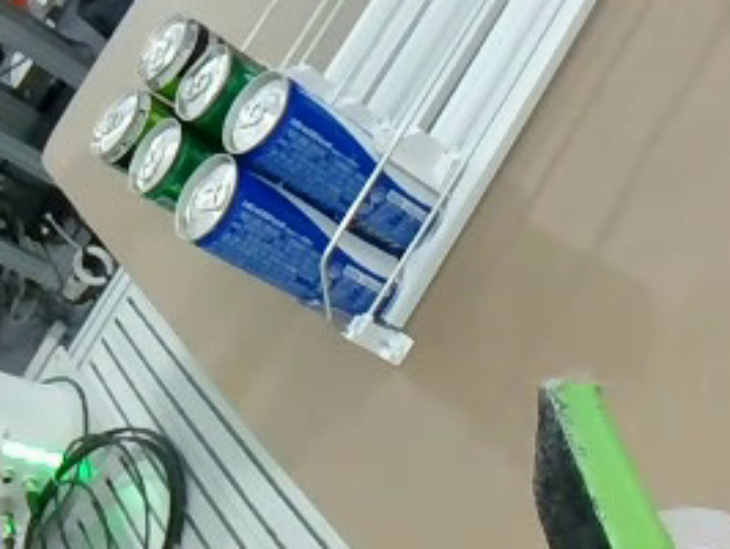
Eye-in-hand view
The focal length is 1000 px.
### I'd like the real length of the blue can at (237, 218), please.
128 mm

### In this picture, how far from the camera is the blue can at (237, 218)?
522 mm

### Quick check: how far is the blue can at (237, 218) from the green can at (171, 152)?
71 mm

